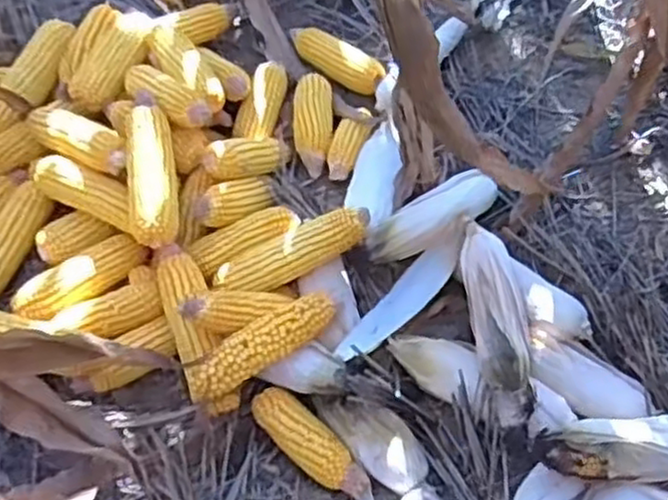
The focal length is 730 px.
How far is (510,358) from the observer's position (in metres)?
0.76

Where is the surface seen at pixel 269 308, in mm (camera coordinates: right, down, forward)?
(-70, 69, 874)

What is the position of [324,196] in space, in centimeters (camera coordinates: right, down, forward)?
(-0.7, -7.5, 103.5)

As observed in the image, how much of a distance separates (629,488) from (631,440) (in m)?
0.05

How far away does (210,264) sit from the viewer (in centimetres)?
94.3

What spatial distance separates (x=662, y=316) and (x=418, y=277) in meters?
0.30

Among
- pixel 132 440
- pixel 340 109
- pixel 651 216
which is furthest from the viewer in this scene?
pixel 340 109

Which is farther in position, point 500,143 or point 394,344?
point 500,143

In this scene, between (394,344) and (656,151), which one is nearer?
(394,344)

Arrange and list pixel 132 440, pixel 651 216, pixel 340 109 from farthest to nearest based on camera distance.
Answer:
1. pixel 340 109
2. pixel 651 216
3. pixel 132 440

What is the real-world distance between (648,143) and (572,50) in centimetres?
22.2

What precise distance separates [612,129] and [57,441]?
0.77 metres

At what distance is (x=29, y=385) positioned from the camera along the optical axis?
70.7 cm

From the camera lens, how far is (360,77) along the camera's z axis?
1096 millimetres

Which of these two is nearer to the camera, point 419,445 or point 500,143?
point 419,445

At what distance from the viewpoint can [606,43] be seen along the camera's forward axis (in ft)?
3.70

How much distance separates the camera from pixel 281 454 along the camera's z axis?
2.820 ft

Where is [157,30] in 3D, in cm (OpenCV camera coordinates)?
(-24.1, -31.2, 108.9)

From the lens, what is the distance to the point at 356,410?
846 millimetres

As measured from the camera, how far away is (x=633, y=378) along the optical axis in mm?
773

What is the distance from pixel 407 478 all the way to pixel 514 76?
2.005 ft

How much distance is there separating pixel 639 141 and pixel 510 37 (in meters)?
0.29

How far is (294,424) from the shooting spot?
33.20 inches
